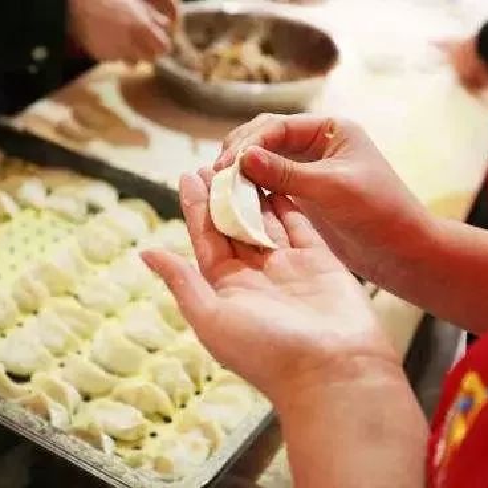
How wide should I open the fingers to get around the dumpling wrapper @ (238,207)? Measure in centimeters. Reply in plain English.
Just about 3.6 cm.
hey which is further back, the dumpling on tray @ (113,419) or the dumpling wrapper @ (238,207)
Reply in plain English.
The dumpling on tray, by depth.
